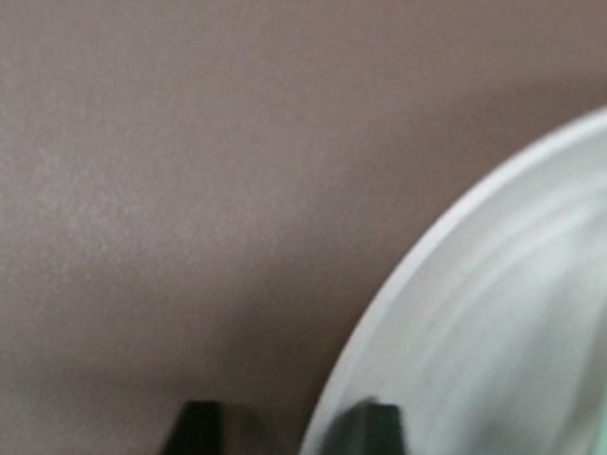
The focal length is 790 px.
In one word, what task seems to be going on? Unclear
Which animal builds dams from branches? The beaver
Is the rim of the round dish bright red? No, it's white.
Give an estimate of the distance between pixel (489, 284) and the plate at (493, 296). 0.1 inches
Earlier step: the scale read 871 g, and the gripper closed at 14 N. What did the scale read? The scale read 871 g.
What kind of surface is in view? It is a plain, brownish, smooth-looking surface.
